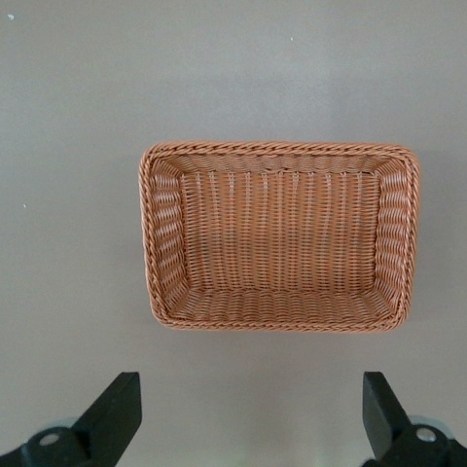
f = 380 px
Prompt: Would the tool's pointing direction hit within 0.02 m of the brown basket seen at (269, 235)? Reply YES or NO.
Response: NO

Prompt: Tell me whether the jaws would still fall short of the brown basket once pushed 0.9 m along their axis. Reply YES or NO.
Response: NO

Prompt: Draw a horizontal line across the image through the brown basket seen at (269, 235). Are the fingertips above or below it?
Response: below

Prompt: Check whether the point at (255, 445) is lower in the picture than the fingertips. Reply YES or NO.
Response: YES

